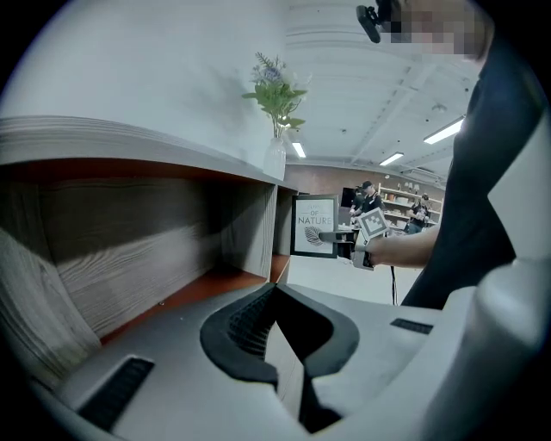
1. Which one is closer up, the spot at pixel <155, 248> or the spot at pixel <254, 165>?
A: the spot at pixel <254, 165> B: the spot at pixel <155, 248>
B
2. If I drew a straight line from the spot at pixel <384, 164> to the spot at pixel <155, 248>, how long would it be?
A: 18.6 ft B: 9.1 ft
A
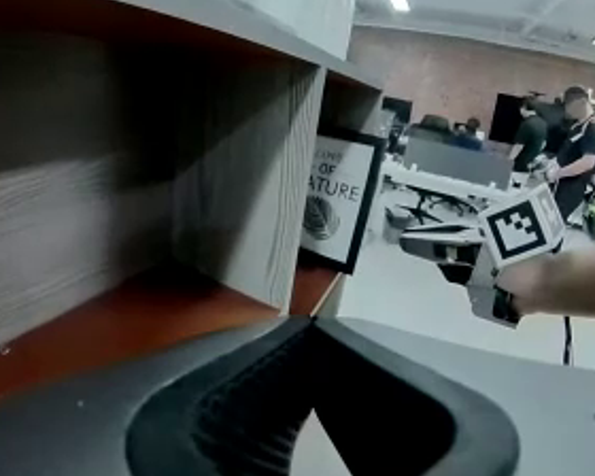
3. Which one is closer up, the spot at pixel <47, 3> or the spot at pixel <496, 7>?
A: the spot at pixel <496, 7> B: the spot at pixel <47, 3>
B
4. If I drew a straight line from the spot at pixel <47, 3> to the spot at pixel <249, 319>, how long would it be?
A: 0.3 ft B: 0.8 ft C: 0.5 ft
B
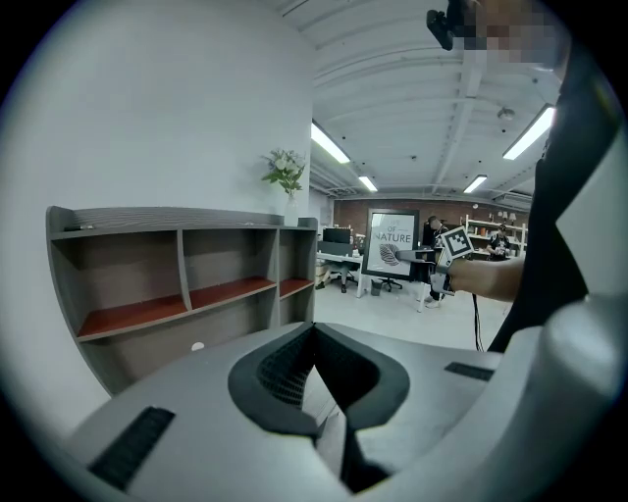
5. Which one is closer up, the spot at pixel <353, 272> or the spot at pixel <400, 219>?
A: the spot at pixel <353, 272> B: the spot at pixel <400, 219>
B
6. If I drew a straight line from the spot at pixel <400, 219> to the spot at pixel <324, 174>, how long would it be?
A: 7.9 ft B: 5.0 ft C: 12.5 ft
C
